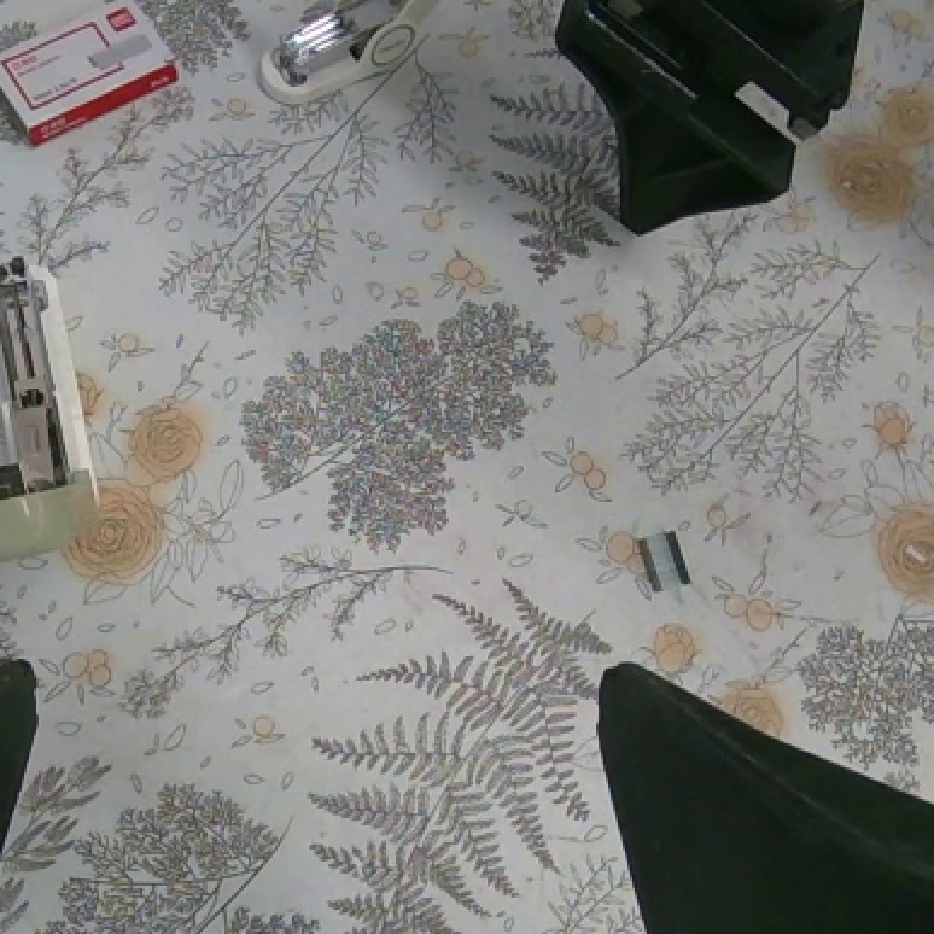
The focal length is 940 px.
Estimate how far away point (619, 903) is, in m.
0.34
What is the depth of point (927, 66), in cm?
43.2
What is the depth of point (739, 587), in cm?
37.1
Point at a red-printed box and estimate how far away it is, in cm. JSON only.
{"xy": [68, 78], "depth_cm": 37.9}
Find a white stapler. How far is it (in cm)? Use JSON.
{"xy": [34, 508], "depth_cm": 28.4}
